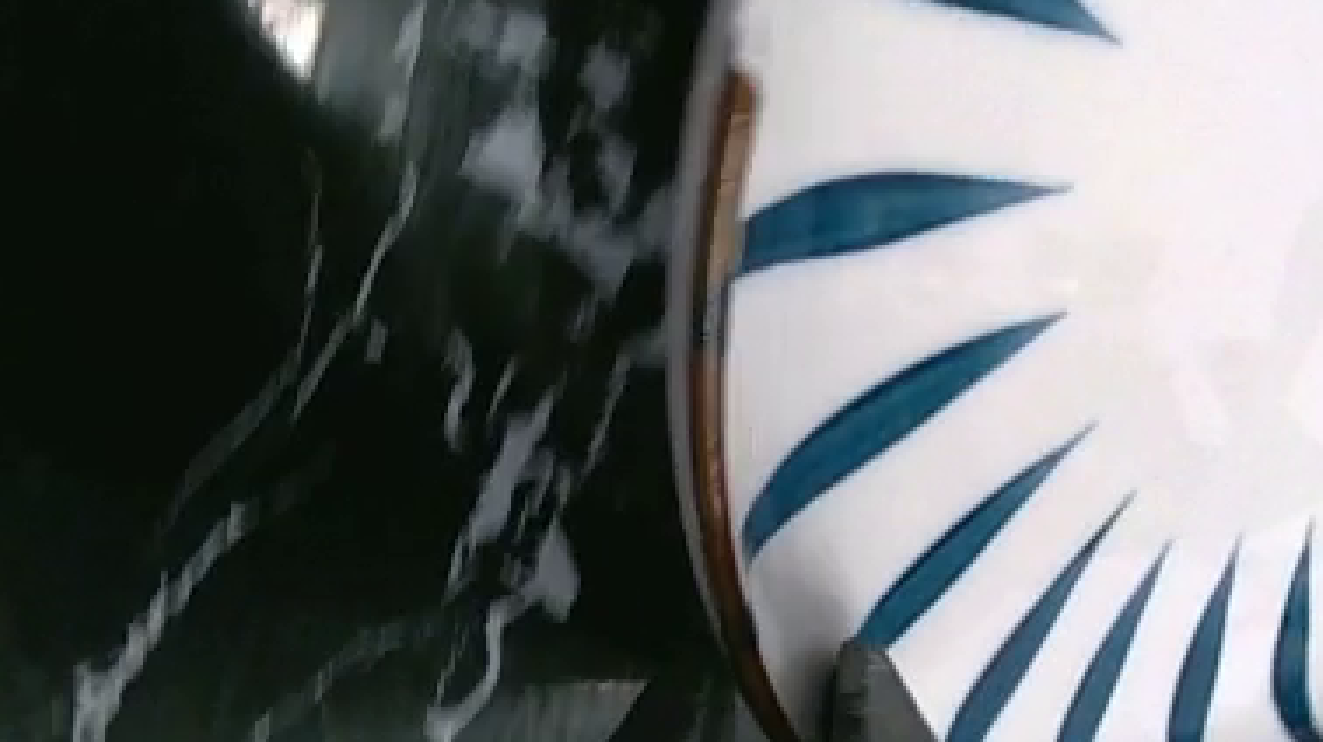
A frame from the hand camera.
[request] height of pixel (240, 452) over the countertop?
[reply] Pixel (240, 452) is 0 mm above the countertop.
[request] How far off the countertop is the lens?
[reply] The lens's height over the countertop is 107 mm.
